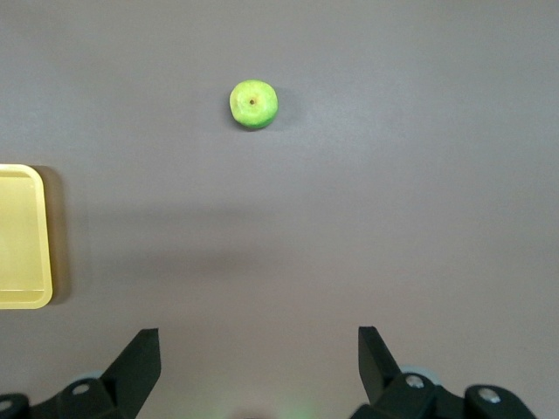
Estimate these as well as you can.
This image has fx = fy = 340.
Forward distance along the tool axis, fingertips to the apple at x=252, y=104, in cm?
41 centimetres.

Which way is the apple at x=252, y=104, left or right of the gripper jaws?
Left.

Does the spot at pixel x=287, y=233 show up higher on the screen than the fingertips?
Yes.

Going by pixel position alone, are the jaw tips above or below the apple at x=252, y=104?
Below.

